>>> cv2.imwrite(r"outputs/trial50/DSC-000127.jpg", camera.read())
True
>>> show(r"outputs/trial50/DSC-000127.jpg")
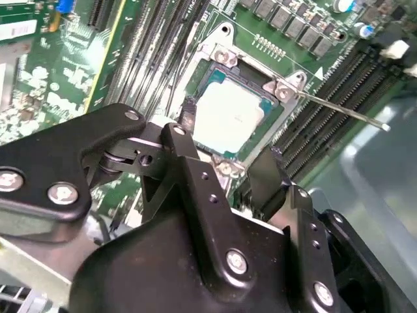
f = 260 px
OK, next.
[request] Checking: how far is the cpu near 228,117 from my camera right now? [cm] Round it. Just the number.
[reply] 17
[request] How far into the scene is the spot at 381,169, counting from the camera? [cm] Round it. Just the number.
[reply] 16
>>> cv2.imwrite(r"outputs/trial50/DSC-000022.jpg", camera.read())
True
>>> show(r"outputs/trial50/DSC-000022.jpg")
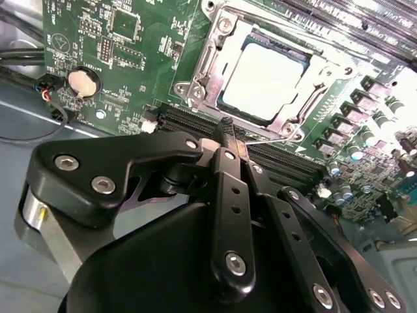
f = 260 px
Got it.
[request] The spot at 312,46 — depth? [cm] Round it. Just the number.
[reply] 15
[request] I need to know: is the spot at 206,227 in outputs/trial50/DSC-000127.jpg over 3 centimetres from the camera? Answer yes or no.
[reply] Yes
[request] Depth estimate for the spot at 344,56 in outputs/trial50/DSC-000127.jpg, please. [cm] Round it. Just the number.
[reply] 15
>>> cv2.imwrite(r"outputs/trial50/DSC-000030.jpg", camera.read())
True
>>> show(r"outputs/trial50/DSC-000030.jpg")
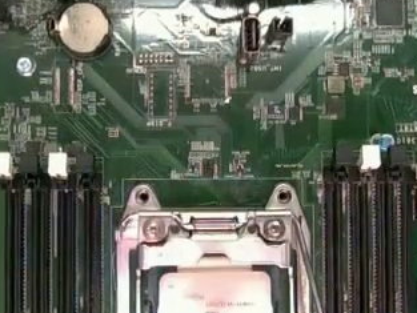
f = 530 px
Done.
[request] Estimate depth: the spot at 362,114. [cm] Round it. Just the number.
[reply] 21
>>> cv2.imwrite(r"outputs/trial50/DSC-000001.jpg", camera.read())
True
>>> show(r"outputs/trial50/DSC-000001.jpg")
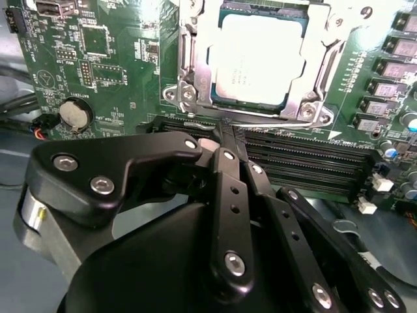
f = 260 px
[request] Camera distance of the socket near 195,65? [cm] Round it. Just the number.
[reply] 14
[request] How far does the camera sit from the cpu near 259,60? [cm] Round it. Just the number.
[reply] 13
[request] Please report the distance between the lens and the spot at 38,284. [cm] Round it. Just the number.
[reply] 12
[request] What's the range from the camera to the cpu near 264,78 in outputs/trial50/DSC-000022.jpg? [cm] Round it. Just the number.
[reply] 16
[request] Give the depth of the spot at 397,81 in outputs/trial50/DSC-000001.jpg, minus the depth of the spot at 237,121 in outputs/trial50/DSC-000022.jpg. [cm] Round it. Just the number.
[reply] -6
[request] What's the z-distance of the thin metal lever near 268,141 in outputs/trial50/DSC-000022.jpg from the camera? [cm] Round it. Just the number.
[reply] 20
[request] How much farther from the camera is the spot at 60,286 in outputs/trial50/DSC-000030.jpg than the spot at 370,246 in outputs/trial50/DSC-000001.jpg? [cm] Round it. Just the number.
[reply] 4
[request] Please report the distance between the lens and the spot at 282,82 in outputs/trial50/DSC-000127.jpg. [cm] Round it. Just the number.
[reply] 16
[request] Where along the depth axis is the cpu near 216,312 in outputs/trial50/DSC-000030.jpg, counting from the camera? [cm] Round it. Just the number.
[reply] 20
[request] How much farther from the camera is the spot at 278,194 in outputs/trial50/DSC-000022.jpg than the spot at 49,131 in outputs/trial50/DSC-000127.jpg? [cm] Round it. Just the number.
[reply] 4
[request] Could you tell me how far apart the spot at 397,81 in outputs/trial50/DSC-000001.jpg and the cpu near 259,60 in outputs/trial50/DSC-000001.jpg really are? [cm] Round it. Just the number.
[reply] 7
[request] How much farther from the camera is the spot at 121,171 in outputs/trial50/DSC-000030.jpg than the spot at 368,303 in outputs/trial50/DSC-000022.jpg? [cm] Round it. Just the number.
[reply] 13
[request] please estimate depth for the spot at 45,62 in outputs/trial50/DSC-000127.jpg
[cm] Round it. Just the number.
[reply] 16
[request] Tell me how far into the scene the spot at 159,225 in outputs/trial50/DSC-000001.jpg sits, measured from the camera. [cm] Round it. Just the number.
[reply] 7
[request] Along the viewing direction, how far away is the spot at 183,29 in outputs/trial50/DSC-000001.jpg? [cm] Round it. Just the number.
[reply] 13
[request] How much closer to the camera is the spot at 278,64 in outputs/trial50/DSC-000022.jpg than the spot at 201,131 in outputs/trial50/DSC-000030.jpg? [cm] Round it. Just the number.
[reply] 5
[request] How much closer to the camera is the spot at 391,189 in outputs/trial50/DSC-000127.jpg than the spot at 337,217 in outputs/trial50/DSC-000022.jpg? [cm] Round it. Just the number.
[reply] 8
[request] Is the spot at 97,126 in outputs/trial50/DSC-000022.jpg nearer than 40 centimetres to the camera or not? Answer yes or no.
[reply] Yes
